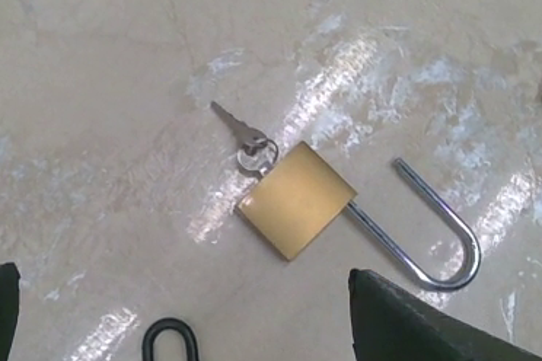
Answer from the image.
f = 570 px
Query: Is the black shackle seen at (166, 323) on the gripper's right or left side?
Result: Left
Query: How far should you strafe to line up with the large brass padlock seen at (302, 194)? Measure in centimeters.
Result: Right 6 centimeters
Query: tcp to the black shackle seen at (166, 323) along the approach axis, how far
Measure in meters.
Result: 0.08 meters
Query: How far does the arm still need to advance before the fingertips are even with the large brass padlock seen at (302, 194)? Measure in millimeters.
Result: 133 millimeters
